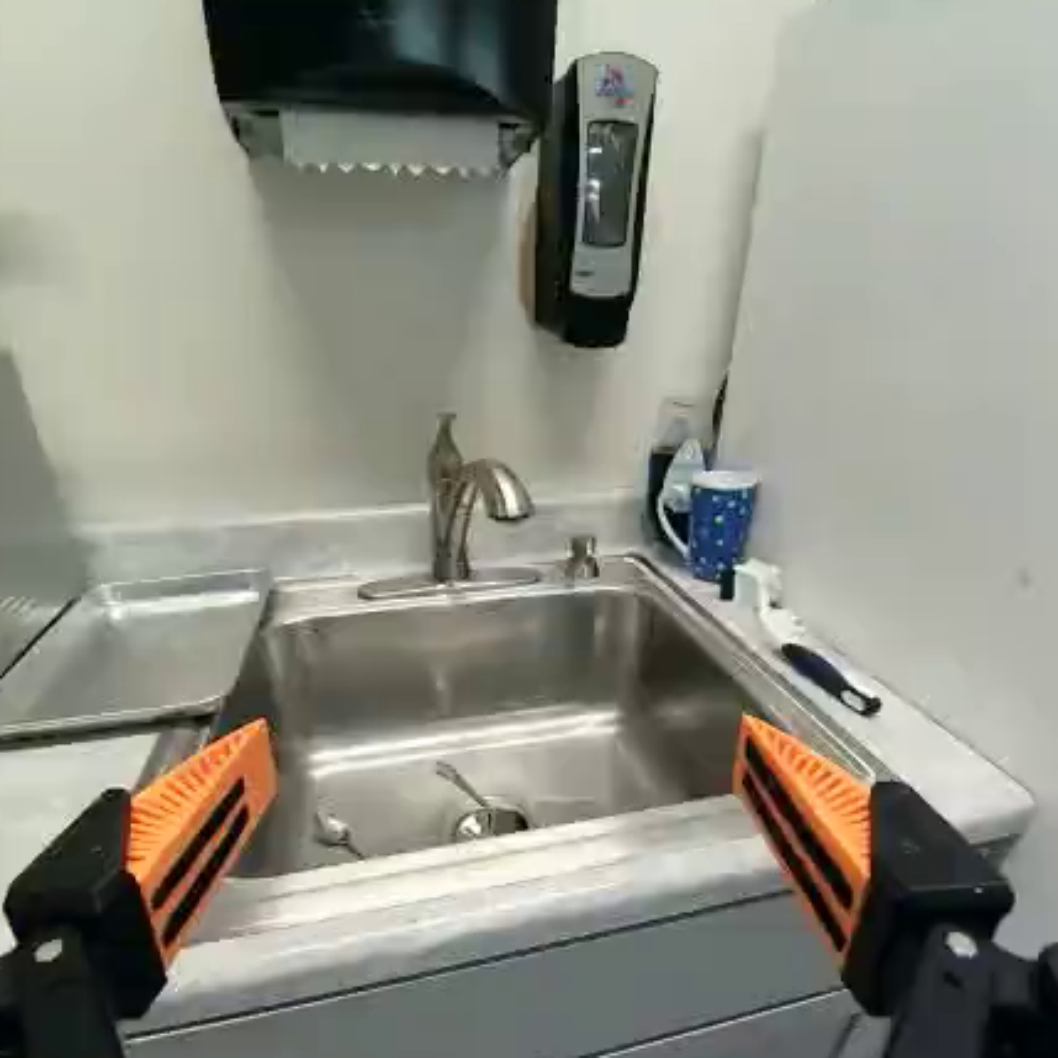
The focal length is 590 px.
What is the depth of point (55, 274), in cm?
67.3
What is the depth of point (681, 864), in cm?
42.2
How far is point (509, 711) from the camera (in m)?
0.85
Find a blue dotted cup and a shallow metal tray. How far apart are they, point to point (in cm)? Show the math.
Blue dotted cup: pixel (718, 492), depth ≈ 77.6 cm
Shallow metal tray: pixel (144, 652), depth ≈ 67.9 cm
Difference in the image plane ≈ 73.0 cm
Depth difference = 77.6 − 67.9 = 9.7 cm
Straight-line distance = √(difference in the image plane² + depth difference²) = √(73.0² + 9.7²) = 73.6 cm
